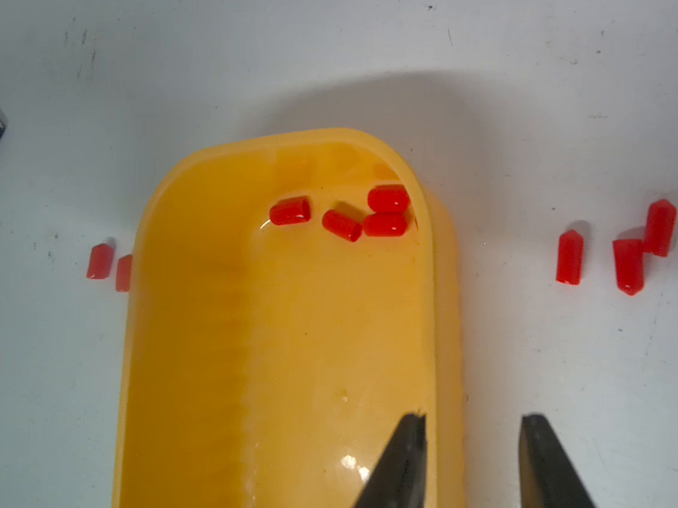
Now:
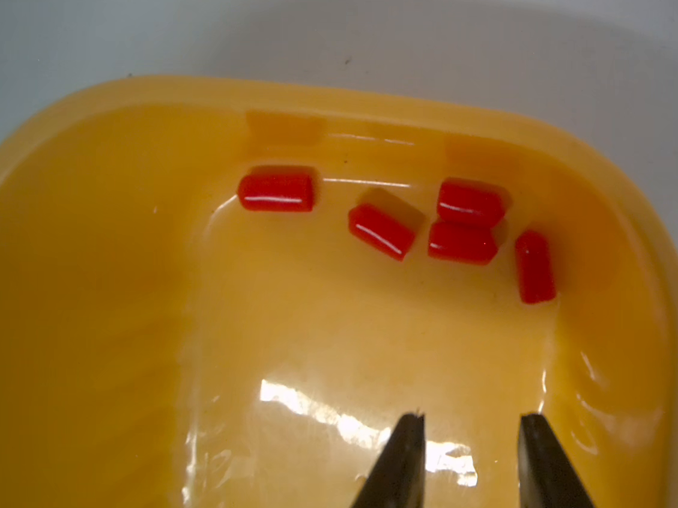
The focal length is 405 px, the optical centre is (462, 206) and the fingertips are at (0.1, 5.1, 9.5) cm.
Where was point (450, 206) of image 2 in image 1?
[378, 203]
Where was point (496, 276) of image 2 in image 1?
[410, 242]
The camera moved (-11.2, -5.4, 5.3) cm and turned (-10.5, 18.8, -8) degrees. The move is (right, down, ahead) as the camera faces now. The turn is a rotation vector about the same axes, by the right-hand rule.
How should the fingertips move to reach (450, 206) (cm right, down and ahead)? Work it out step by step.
Match in image 1: (378, 203)
Lens distortion: small
With the camera's turn undone = (378, 203) rotated by (10.5, -18.8, 8) degrees = (227, 98)
Shift in x = 227 - 450 = -223 px
Pixels from centre = 227 - 462 = -235 px
Depth = (focal length * move right - pixels from centre * move ahead) / shift = (405 * (-11.2) - (-235) * 5.3) / (-223) = (-4536 - (-1245.5)) / (-223) = -3290.5 / (-223) = 14.8 cm
Right of the camera = (x - centre x) * depth / focal length = (450 - 462) * 14.8 / 405 = -0.4 cm
Down from the camera = (y - centre y) * depth / focal length = (206 - 206) * 14.8 / 405 = 0.0 cm
From the fingertips = (right, down, depth) - fingertips = (-0.4, 0.0, 14.8) - (0.1, 5.1, 9.5) = (-0.5, -5.1, 5.3) cm
Between the fingers? no
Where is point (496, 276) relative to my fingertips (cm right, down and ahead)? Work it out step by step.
Match in image 1: (410, 242)
Lens distortion: small
With the camera's turn undone = (410, 242) rotated by (10.5, -18.8, 8) degrees = (264, 148)
Shift in x = 264 - 496 = -232 px
Pixels from centre = 264 - 462 = -198 px
Depth = (focal length * move right - pixels from centre * move ahead) / shift = (405 * (-11.2) - (-198) * 5.3) / (-232) = (-4536 - (-1049.4)) / (-232) = -3486.6 / (-232) = 15.0 cm
Right of the camera ~ 1.3 cm
Down from the camera ~ 2.4 cm
From the fingertips = (right, down, depth) - fingertips = (1.3, 2.4, 15.0) - (0.1, 5.1, 9.5) = (1.2, -2.7, 5.5) cm
Between the fingers? no
